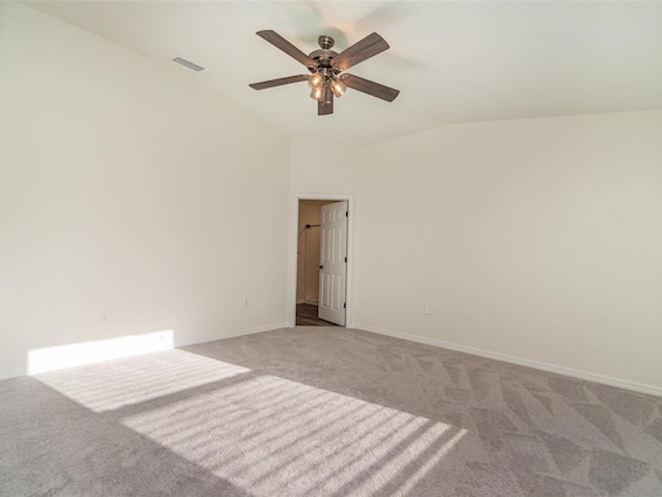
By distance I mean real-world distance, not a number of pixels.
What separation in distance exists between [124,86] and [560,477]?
16.4 ft

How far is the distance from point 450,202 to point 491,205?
0.52 meters

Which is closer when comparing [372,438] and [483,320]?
[372,438]

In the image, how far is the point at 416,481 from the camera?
182cm

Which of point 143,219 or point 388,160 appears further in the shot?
point 388,160

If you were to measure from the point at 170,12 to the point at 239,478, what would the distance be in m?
3.56

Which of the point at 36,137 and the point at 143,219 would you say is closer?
the point at 36,137

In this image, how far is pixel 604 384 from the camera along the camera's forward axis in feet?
10.7

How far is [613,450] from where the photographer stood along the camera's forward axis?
2.14 metres

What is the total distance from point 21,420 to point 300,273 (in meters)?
5.78

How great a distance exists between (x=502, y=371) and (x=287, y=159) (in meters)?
4.07

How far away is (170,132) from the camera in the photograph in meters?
4.22

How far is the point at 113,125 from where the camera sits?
3.79 m

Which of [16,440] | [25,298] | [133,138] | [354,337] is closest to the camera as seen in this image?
[16,440]

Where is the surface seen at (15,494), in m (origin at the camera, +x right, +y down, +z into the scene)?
(-1.51, 1.18, 1.74)

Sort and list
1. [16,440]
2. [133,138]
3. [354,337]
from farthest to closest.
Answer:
[354,337]
[133,138]
[16,440]

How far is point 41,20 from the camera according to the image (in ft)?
11.0

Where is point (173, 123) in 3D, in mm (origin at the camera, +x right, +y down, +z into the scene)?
(-1876, -1494, 4236)

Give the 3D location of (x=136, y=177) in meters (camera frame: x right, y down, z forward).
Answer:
(-2.15, -0.78, 3.97)

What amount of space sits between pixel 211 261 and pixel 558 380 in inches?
163

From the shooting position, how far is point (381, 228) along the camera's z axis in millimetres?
5215

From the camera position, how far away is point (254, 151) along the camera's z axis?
16.6 feet

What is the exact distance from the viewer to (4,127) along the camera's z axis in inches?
124
